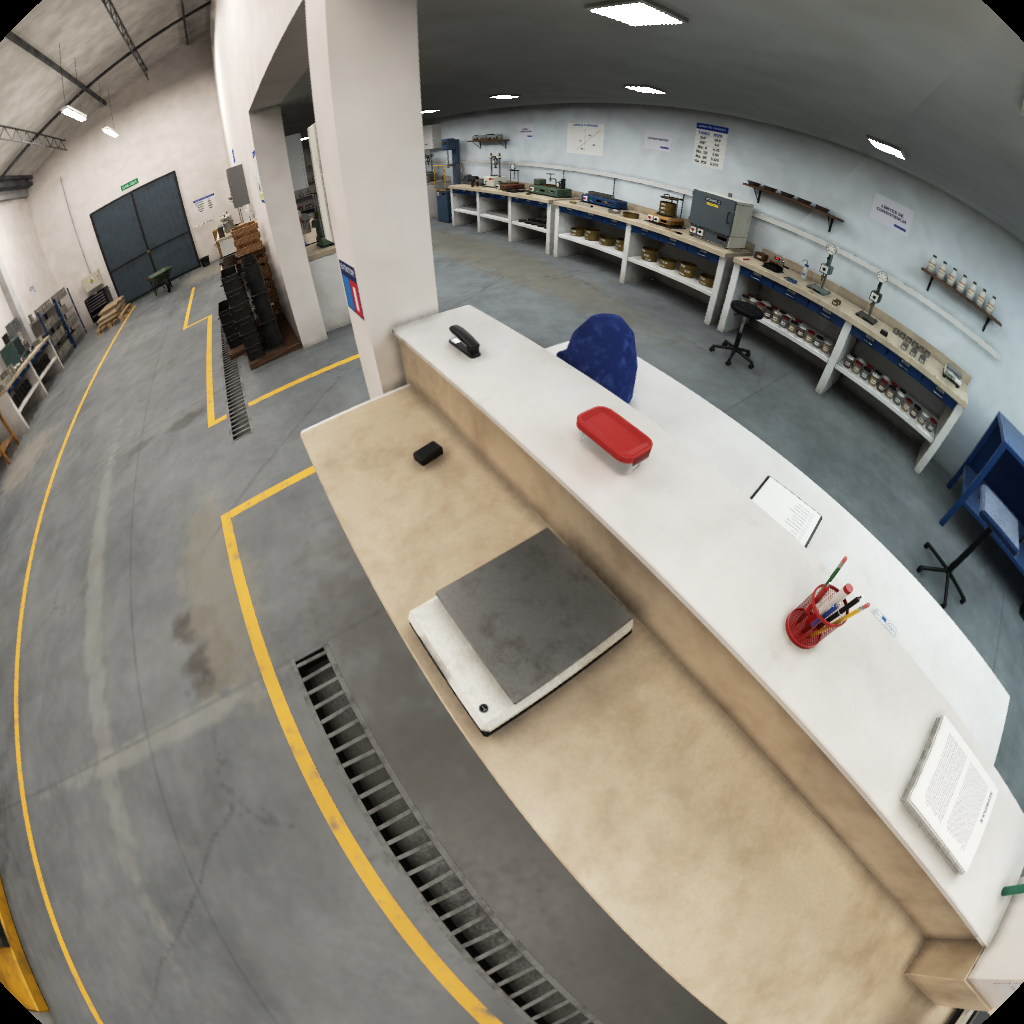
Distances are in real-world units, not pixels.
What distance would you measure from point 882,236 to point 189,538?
6159mm

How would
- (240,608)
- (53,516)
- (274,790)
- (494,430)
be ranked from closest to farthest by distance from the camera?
(494,430) → (274,790) → (240,608) → (53,516)

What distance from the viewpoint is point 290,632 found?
70.73 inches

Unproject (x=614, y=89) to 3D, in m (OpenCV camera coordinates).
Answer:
(1.013, -4.174, 2.536)

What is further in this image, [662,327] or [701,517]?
[662,327]

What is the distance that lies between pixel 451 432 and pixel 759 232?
4.47 meters

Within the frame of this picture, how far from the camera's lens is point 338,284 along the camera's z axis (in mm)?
3532

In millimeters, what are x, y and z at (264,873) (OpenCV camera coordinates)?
(-1026, 1498, 1052)

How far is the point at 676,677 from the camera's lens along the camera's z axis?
2.612ft

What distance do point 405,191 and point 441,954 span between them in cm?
265.2

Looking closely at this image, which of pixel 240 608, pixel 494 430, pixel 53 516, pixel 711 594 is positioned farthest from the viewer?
pixel 53 516

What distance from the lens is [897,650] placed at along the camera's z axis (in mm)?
566

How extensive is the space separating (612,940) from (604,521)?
1.62 m

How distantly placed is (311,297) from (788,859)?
4.65 m

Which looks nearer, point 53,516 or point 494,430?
point 494,430

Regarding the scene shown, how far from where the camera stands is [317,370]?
3.31 m

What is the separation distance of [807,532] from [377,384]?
1570 mm

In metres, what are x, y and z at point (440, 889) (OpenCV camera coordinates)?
(-0.288, 1.520, 1.186)

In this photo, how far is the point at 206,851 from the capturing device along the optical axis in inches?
41.43

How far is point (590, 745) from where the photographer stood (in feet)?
2.35

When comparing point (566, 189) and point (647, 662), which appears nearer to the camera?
point (647, 662)

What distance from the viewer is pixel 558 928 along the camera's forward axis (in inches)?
39.47

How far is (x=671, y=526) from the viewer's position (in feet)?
2.55
